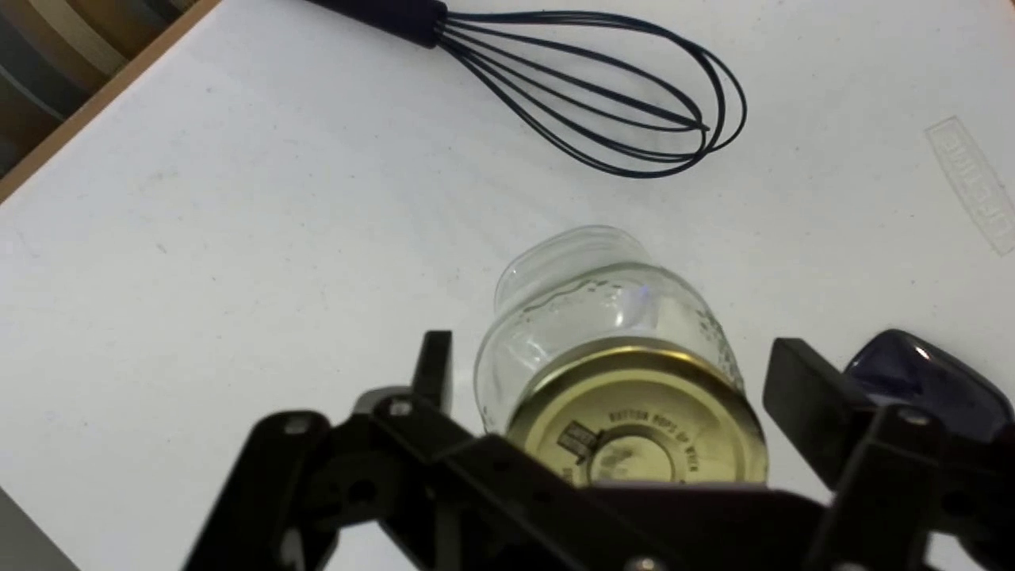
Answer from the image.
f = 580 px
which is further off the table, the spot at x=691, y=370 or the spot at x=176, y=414 The spot at x=691, y=370 is higher.
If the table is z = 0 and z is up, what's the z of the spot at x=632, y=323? It's 6.3 inches up.
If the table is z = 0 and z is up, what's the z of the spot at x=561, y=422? Its height is 6.9 inches.
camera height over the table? The camera is at 12.2 inches.
